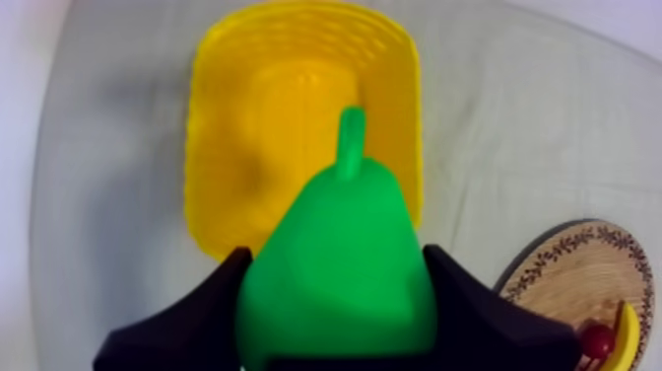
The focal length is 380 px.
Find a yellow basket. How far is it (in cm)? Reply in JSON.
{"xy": [301, 58], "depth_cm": 38.9}
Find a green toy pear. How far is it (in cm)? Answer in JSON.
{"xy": [336, 302], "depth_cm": 9.9}
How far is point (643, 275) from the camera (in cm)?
40.9
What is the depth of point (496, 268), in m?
0.415
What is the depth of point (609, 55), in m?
0.429
